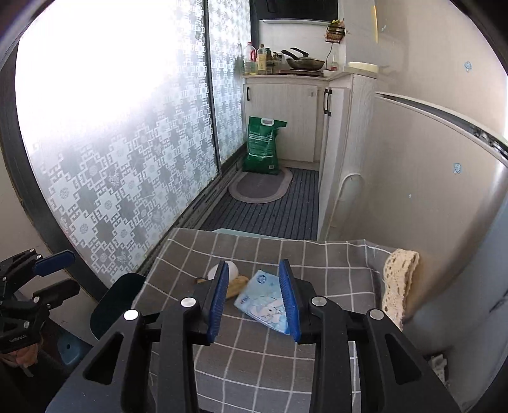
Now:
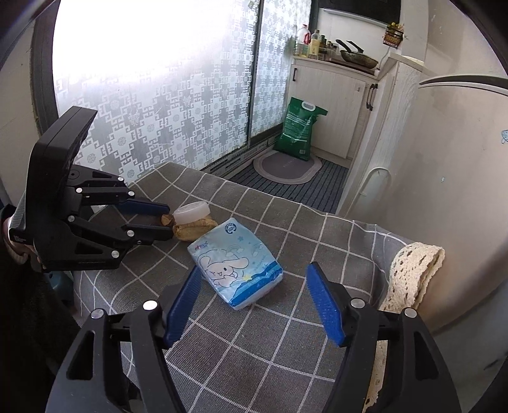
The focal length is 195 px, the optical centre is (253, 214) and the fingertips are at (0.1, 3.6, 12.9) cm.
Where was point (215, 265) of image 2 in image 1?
[262, 310]
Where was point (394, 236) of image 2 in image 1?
[381, 248]
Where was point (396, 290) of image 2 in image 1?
[390, 286]
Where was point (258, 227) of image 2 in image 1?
[279, 269]
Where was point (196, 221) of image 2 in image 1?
[231, 281]
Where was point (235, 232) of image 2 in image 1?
[266, 281]
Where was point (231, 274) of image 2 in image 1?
[276, 312]
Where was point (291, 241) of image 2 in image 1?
[307, 273]
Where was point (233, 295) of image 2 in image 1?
[285, 326]
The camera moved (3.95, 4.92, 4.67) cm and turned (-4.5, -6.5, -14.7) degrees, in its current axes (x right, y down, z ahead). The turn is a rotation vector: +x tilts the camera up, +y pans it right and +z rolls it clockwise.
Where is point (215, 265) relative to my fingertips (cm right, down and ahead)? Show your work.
Same point in image 1: (262, 310)
Lens distortion: small
Corrected for the turn = (262, 310) rotated by (4.5, 6.5, 14.7) degrees = (261, 294)
Shift in x = 261 - 215 = 46 px
Pixels from centre = 261 - 253 = 8 px
Depth = (focal length * move right - pixels from centre * move ahead) / shift = (195 * 3.95 - 8 * 4.67) / 46 = (770.25 - 37.36) / 46 = 732.89 / 46 = 15.9 cm
Right of the camera: about -3.2 cm
Down from the camera: about 4.3 cm
Offset = (right, down, depth) - fingertips = (-3.2, 4.3, 15.9) - (0.1, 3.6, 12.9) = (-3.3, 0.7, 3.0) cm
Would closing now pinch that exact spot? no
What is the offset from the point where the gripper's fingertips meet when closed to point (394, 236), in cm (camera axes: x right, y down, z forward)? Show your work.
Same point in image 1: (381, 248)
Lens distortion: too large to triangulate
Depth: about 14.4 cm
Right of the camera: about 13.0 cm
Down from the camera: about 2.0 cm
Offset = (right, down, depth) - fingertips = (13.0, 2.0, 14.4) - (0.1, 3.6, 12.9) = (12.9, -1.6, 1.5) cm
Would closing now pinch that exact spot? no
